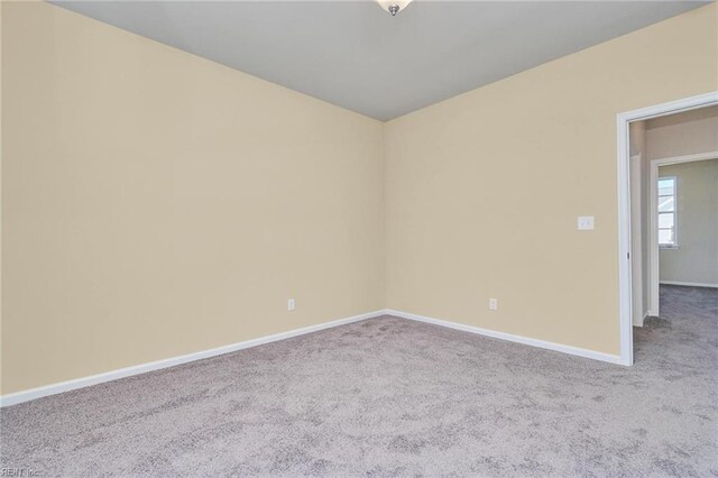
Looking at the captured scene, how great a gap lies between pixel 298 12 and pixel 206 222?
1.87m

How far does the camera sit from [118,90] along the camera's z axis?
2.60 metres

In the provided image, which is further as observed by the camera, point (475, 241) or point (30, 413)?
point (475, 241)

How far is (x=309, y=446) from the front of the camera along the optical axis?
173 cm

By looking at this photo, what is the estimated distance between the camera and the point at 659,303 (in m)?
4.73

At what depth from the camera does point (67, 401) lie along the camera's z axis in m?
2.23

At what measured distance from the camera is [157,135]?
278 centimetres

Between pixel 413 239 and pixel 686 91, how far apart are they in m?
2.79

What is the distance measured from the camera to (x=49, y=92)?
7.62 ft

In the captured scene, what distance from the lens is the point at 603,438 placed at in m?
1.76

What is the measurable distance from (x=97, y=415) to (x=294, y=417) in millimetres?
1218

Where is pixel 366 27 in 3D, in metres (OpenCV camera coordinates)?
(0.06, -1.62, 2.57)

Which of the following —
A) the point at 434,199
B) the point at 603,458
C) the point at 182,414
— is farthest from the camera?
the point at 434,199

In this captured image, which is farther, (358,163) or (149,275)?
(358,163)

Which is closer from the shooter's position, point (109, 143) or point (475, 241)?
point (109, 143)

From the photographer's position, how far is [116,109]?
2592 mm

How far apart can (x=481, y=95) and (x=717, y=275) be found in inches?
256

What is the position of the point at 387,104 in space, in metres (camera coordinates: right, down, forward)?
(0.35, -1.64, 4.09)

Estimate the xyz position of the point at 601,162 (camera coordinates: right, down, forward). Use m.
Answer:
(2.08, -0.66, 2.87)

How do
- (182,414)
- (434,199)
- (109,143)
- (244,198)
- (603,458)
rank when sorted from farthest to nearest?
(434,199), (244,198), (109,143), (182,414), (603,458)

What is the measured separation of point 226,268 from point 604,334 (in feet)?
11.2

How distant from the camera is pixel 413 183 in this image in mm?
4375

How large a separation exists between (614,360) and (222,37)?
4156mm
